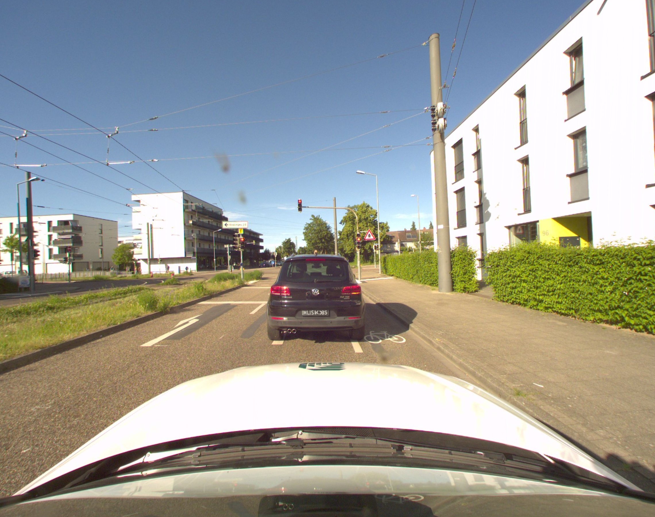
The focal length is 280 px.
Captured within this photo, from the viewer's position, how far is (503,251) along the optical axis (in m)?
7.95

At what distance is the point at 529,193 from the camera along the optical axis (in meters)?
12.0

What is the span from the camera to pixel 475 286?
10.7 m

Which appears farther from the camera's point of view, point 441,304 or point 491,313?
point 441,304

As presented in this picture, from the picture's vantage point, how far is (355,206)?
2509 inches

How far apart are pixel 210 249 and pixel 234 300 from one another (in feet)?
207

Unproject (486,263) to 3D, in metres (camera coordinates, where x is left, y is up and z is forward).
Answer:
(-4.81, -0.13, 8.67)

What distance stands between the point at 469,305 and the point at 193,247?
61.5 metres

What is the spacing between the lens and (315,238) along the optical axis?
6660cm

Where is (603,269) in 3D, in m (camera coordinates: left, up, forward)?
(-5.08, -0.21, 5.37)

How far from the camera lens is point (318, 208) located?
1972 cm

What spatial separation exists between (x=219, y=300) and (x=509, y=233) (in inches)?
520

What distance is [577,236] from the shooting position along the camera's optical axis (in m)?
10.6

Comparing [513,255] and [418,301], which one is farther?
[418,301]

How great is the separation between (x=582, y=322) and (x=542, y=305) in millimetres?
1324

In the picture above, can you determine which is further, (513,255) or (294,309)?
(513,255)

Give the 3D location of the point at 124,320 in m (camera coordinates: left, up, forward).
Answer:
(4.98, -1.49, 6.65)

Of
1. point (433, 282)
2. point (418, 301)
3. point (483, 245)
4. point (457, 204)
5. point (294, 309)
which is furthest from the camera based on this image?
point (457, 204)

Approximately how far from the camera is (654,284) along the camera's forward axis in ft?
15.0

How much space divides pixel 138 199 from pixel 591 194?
67127 mm

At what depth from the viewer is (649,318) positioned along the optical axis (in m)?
4.70

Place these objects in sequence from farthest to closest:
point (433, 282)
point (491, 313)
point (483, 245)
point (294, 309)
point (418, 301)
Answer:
point (483, 245)
point (433, 282)
point (418, 301)
point (491, 313)
point (294, 309)

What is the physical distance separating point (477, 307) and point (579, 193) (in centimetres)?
600
